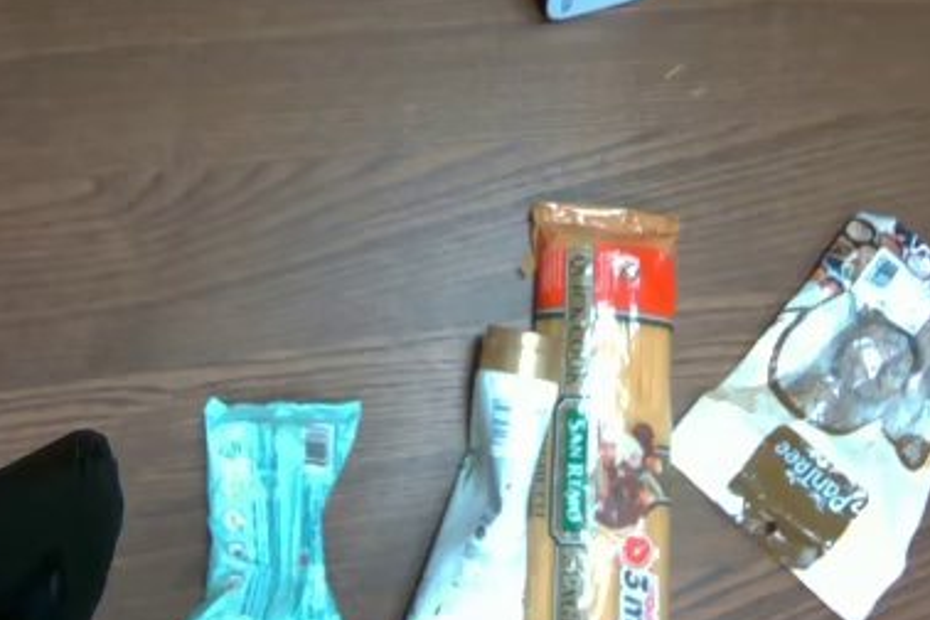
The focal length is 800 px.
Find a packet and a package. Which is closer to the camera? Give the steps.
Packet: at (279, 446), depth ≈ 43.3 cm
Package: at (601, 244), depth ≈ 50.5 cm
Compare the depths: 43.3 < 50.5
Closer to the camera: packet
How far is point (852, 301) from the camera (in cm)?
54.3
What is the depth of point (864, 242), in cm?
56.7
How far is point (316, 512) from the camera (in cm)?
42.8
